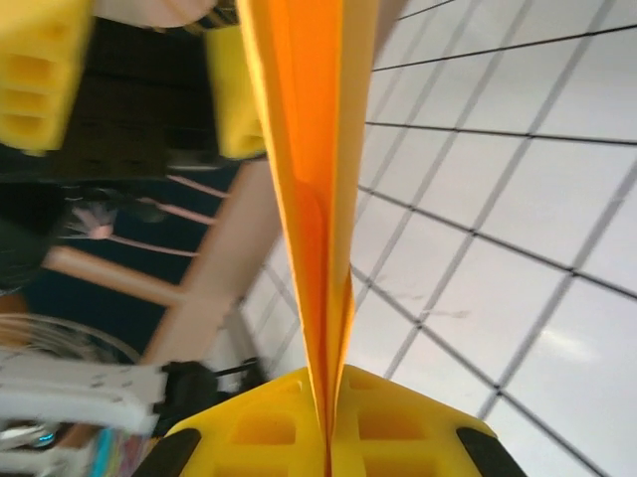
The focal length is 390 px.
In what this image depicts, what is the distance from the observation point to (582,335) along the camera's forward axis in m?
0.254

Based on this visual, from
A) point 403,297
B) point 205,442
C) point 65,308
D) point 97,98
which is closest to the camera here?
point 205,442

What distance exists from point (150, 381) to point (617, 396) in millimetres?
429

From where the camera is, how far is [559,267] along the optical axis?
0.283 m

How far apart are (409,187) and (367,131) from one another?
18.1 cm

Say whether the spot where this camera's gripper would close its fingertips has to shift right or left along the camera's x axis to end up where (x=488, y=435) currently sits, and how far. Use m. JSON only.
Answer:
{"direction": "right", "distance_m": 0.024}

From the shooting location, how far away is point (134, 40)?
0.172m

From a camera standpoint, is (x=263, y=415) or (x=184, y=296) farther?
(x=184, y=296)

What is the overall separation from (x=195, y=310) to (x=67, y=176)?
0.658 m

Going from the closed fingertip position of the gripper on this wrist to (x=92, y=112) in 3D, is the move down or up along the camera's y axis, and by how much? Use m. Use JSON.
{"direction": "up", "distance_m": 0.088}

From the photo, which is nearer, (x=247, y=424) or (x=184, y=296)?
(x=247, y=424)

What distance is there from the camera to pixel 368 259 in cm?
48.1

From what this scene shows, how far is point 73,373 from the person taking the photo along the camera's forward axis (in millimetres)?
415

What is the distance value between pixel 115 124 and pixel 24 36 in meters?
0.070

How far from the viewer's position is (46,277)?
2.192 feet

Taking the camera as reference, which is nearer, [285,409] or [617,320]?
[285,409]

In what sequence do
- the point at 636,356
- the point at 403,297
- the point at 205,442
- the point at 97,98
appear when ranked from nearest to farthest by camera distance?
1. the point at 205,442
2. the point at 97,98
3. the point at 636,356
4. the point at 403,297

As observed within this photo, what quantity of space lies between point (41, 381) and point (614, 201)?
20.89 inches

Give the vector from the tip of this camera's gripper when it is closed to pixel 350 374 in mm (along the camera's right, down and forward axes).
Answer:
(5, -6, -10)

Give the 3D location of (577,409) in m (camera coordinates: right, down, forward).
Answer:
(0.160, 0.103, 0.240)

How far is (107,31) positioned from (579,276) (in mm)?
312

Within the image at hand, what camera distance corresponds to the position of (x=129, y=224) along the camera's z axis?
68.5 centimetres

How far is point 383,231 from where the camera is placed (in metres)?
0.479

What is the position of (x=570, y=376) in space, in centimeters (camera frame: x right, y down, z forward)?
(16.3, 8.6, 25.0)

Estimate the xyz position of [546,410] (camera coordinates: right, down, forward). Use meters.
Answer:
(0.149, 0.110, 0.254)

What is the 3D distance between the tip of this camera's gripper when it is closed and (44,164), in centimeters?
13.6

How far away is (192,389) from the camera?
455mm
